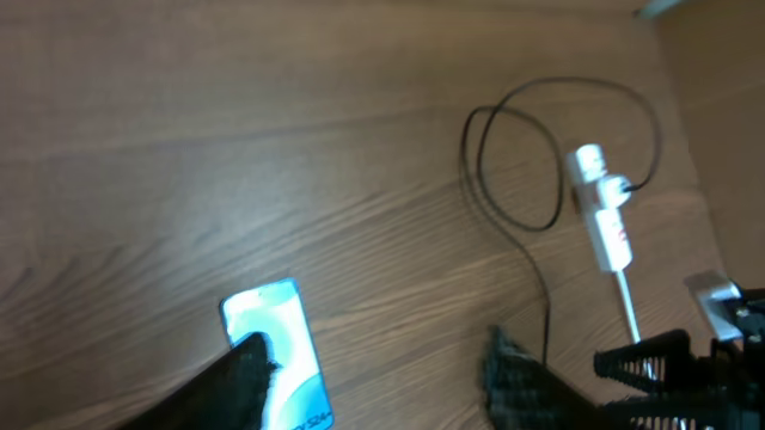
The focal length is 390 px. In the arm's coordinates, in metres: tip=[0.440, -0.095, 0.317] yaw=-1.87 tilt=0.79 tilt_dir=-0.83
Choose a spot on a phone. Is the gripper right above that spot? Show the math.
Phone: pixel (264, 309)
Where the gripper would land: (230, 308)
Offset right in the picture ≈ 0.032 m
Offset up in the picture ≈ -0.001 m
Picture right, in the arm's axes = (cos(yaw), sin(yaw)) = (cos(-1.87), sin(-1.87)) = (-0.295, -0.956)
Picture up, in the arm's axes = (-sin(yaw), cos(yaw)) = (0.956, -0.295)
Move = offset right × picture right + offset up × picture up = 0.032 × (-0.295, -0.956) + (-0.001) × (0.956, -0.295) = (-0.010, -0.030) m
New position = tip + move = (0.440, -0.095) + (-0.010, -0.030) = (0.430, -0.125) m
Length of the move = √((-0.010)² + (-0.030)²) = 0.032 m
Lined up (within 0.02 m)? 0.032 ≥ 0.02, so no
